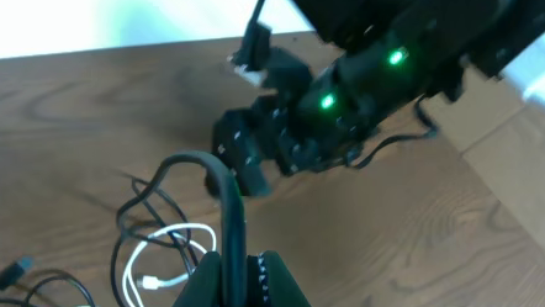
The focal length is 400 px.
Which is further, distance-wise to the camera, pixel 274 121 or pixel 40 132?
pixel 40 132

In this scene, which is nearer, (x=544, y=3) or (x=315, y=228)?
(x=544, y=3)

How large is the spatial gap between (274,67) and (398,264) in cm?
45.5

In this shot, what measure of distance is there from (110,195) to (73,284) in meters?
0.117

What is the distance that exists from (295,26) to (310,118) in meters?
0.662

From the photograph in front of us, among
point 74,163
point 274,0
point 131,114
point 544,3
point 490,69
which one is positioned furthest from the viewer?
point 274,0

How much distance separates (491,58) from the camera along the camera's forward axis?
0.711 feet

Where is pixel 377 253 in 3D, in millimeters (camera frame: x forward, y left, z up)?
(655, -165, -157)

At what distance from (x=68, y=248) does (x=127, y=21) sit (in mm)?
367

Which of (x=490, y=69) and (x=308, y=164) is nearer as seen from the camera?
(x=490, y=69)

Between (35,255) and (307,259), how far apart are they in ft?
1.158

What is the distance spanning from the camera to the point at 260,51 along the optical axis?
0.342 metres

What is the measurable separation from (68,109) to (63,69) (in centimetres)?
7.7

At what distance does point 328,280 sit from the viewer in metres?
0.585

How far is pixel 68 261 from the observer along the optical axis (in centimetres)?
44.1

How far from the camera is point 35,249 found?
433 mm

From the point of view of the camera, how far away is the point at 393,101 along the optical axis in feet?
0.879

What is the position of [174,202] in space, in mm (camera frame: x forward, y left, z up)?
(541, 134, -67)

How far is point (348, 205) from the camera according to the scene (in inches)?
27.01

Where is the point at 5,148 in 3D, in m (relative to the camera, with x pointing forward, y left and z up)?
(0.477, 0.336, 0.006)

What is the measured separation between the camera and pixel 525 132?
81.6cm

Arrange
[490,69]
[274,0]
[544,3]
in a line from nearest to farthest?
[544,3]
[490,69]
[274,0]

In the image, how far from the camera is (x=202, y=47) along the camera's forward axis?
751 millimetres
